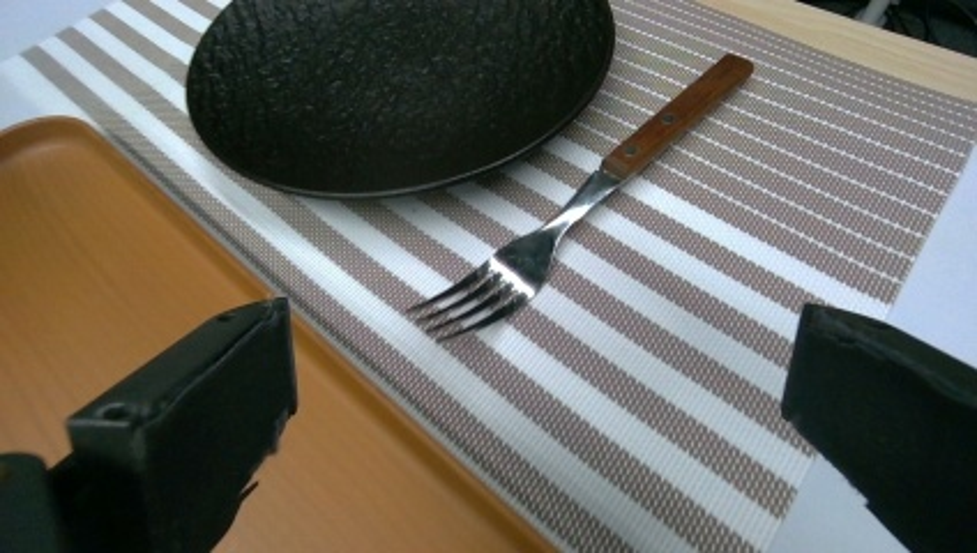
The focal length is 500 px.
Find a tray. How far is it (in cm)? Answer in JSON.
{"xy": [120, 275], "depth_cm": 20.9}
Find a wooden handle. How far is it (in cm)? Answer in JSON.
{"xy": [731, 72], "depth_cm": 23.6}
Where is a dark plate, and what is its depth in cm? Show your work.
Position in the image: (360, 97)
Edge pixels: (187, 99), (591, 99)
Size in pixels = 591 - 187 = 404 px
True size ~ 18.6 cm
Distance from the camera = focal length * true size / size in pixels = 500 * 18.6 / 404 = 23.0 cm
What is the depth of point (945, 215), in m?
0.199
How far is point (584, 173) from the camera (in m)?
0.223
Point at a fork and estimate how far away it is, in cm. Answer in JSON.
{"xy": [489, 293], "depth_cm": 19.4}
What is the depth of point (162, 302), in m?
0.200
